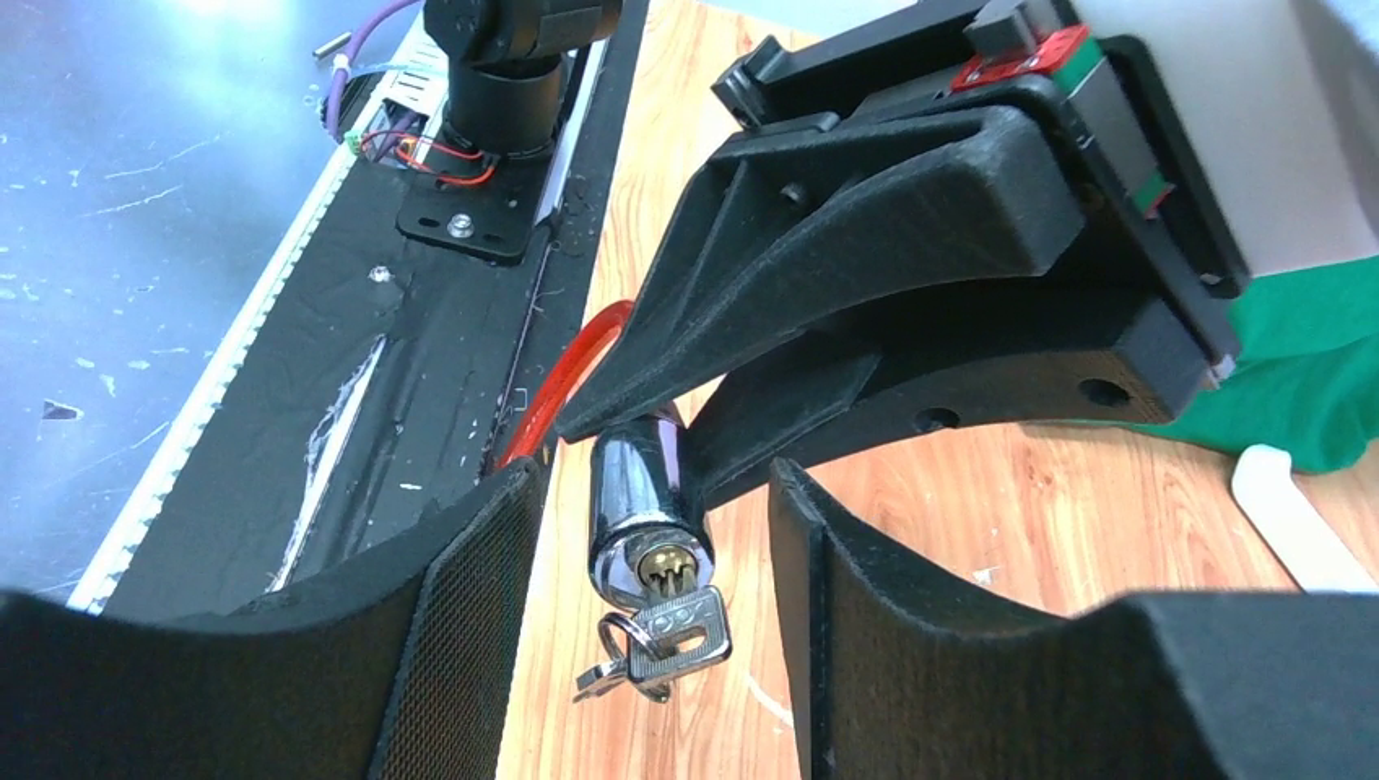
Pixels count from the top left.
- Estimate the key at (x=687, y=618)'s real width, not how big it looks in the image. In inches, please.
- 0.5 inches
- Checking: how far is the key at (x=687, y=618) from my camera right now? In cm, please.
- 12.2 centimetres
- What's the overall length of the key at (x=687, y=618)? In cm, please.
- 1.8 centimetres
